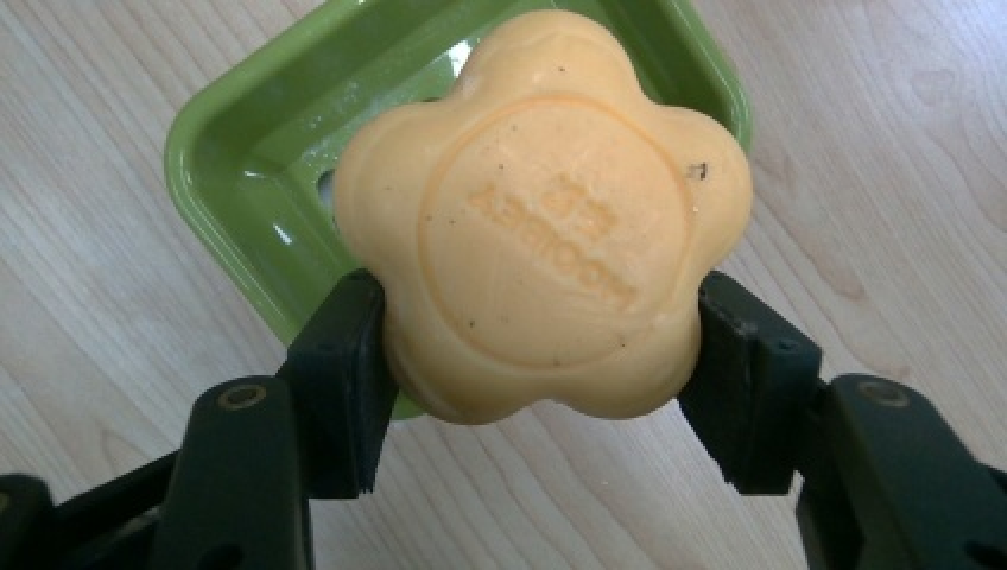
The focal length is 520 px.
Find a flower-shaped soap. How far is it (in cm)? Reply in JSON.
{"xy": [542, 195], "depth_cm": 6.7}
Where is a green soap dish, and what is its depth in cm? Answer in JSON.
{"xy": [371, 53], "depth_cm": 13.5}
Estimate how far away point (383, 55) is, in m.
0.14
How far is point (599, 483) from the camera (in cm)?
17.0
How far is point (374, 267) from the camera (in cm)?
7.5
